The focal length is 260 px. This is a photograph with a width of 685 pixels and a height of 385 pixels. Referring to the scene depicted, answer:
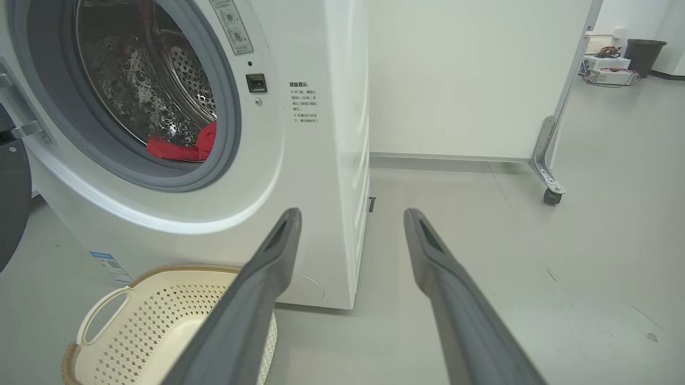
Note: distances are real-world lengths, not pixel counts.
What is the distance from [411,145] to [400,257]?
42.3 cm

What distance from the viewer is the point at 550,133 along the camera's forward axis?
78.2 cm

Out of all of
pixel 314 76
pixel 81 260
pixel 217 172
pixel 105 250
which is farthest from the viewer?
pixel 81 260

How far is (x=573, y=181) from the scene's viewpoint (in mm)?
847

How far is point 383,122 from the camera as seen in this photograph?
86.3 cm

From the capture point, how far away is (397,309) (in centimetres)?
52.2

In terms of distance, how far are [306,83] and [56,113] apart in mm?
381

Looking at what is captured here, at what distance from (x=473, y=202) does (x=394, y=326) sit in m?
0.48

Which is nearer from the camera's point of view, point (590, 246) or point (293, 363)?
point (293, 363)

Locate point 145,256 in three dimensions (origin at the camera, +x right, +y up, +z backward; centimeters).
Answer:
(-37.2, -12.6, -49.1)

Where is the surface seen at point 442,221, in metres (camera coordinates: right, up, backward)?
(0.281, -0.084, -0.729)

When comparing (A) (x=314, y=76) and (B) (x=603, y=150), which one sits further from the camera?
(B) (x=603, y=150)

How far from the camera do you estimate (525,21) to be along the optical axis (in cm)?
62.9

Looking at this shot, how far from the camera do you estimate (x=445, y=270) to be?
74 mm

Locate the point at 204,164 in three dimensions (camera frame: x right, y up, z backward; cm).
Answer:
(-18.9, 3.6, -36.0)

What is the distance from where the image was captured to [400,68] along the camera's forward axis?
75.1 cm

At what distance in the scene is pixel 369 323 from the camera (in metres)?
0.50

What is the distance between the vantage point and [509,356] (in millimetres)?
52

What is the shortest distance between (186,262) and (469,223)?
679mm

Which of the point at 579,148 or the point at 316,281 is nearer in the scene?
the point at 316,281

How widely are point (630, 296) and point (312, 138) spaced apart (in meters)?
0.72

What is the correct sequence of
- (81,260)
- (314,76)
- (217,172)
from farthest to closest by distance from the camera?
(81,260), (217,172), (314,76)

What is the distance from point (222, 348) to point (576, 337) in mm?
646
